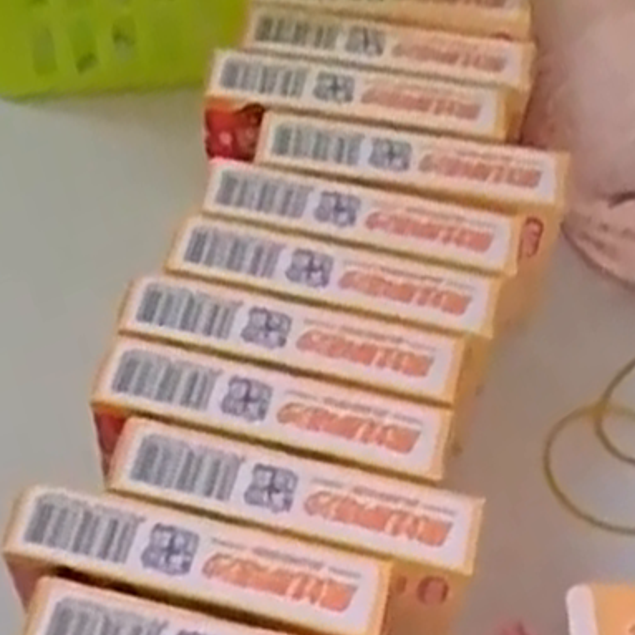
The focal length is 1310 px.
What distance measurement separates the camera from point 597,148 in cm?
42.2

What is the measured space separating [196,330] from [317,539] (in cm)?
6.5

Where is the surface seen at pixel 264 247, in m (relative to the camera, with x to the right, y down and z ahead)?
(-0.014, -0.019, 0.354)

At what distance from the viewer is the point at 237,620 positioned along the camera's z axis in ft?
0.966

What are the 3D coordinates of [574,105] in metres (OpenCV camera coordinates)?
(0.082, -0.068, 0.420)

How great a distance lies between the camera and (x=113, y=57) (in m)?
0.467

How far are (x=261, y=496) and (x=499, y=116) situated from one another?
14.4 cm

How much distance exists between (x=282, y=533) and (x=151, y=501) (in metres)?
0.032

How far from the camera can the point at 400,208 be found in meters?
0.363

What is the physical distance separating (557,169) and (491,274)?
47mm

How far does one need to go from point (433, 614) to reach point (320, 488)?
49mm

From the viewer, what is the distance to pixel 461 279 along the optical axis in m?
0.351

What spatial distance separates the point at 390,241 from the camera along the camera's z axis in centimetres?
35.6

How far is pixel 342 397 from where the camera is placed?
1.079 feet

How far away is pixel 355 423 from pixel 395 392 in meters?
0.014

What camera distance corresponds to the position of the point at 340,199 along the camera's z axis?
1.190ft

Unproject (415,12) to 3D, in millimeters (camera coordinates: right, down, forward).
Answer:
(30, -93, 403)

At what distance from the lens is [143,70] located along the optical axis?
0.470 metres
